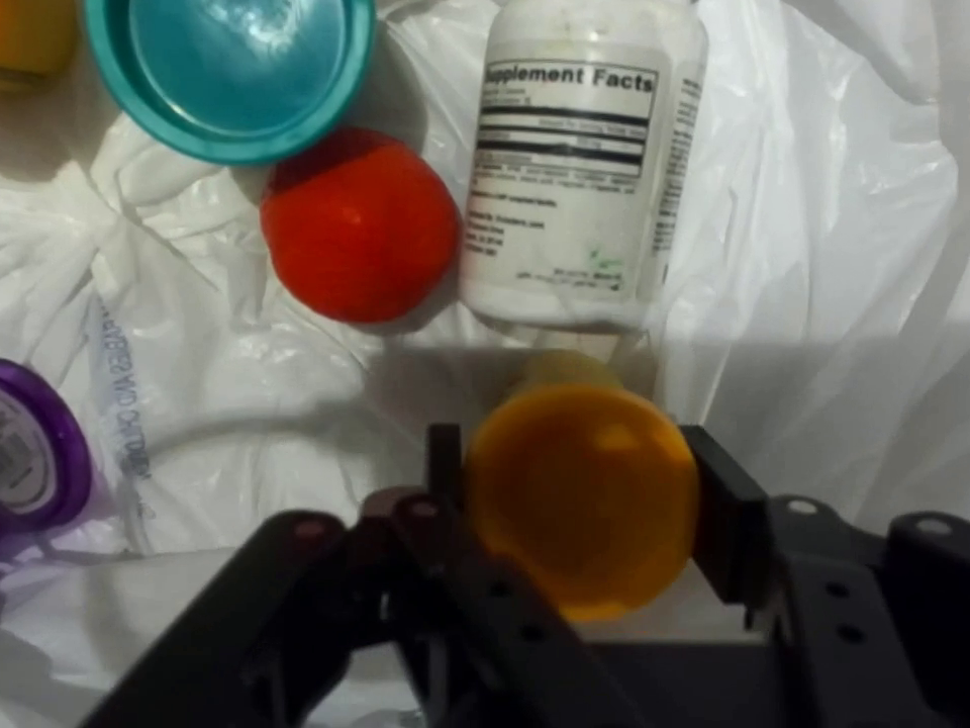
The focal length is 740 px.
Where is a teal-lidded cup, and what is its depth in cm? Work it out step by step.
Location: (233, 74)
Edge pixels: (104, 82), (361, 82)
Span in the image = 361 − 104 = 257 px
Actual span ≈ 4.6 cm
Depth = focal length × actual span / span in the image = 740 × 4.6 / 257 = 13.2 cm
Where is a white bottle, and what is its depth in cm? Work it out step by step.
Location: (593, 69)
Edge pixels: (476, 145), (684, 171)
Span in the image = √((684 − 476)² + (171 − 145)²) = 210 px
Actual span ≈ 4.3 cm
Depth = focal length × actual span / span in the image = 740 × 4.3 / 210 = 15.2 cm
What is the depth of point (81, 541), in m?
0.21
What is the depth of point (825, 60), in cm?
17.4
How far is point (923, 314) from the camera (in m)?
0.19
